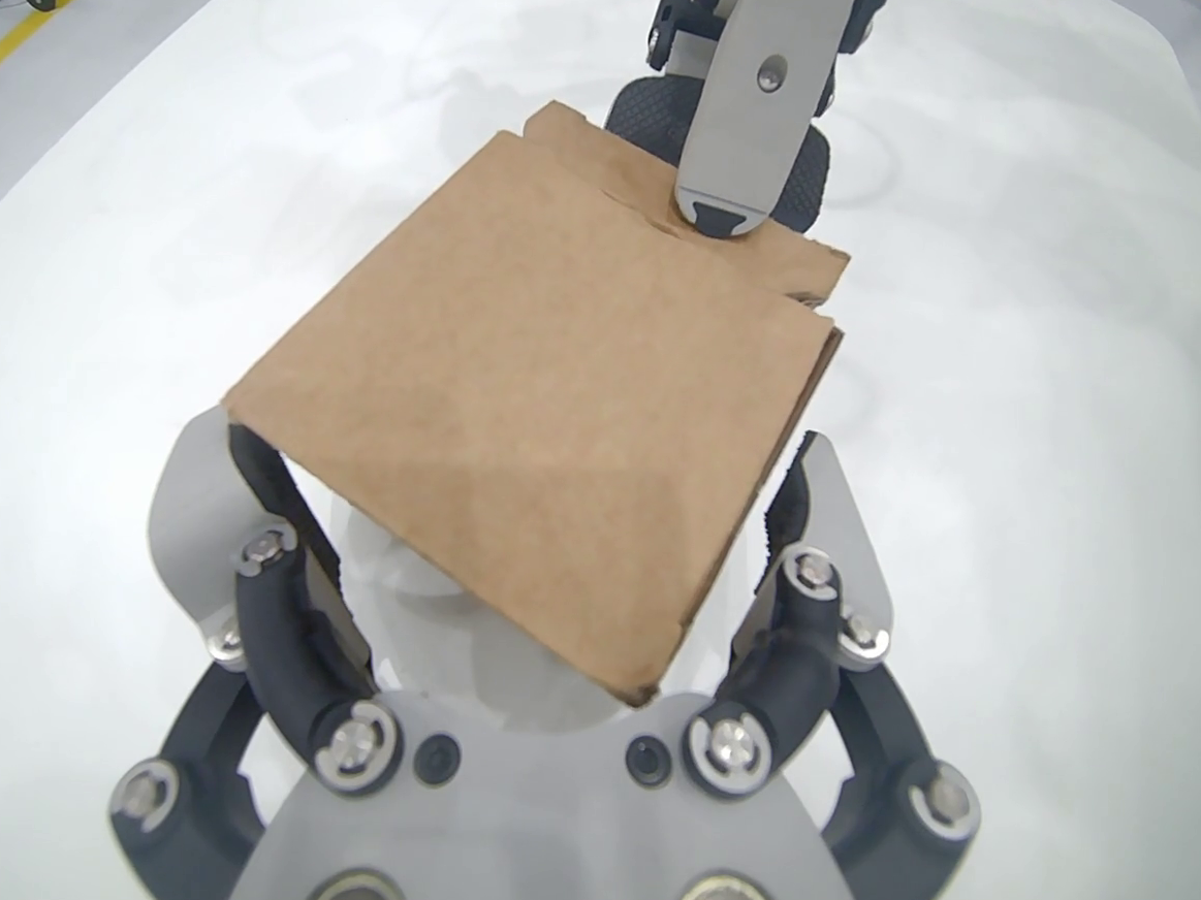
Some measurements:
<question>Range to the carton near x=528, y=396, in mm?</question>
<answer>88 mm</answer>
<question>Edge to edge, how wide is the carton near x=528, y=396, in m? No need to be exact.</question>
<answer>0.09 m</answer>
